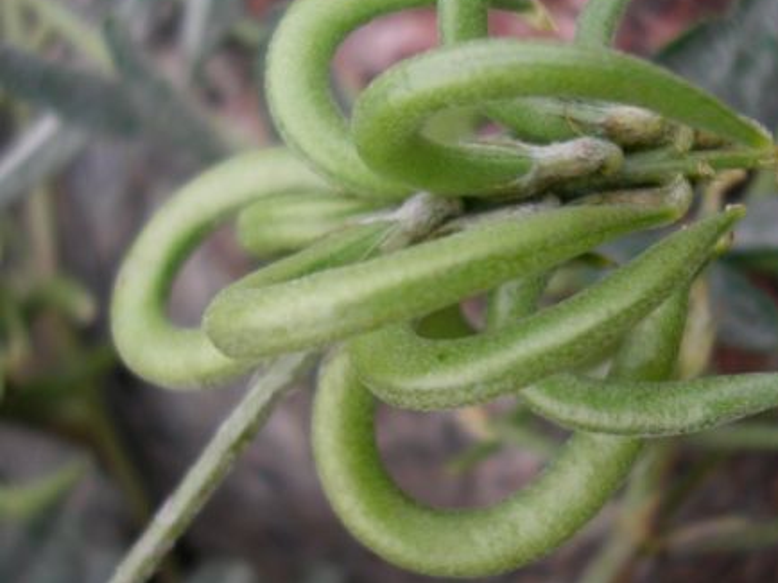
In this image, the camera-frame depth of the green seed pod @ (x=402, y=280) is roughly 2.9 inches.
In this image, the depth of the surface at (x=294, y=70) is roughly 3.4 inches.
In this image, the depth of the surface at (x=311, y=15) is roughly 3.4 inches.
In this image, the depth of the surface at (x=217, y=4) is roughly 5.0 inches.
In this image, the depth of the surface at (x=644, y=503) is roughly 5.0 inches.
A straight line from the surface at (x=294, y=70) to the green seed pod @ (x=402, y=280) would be 0.7 inches long.
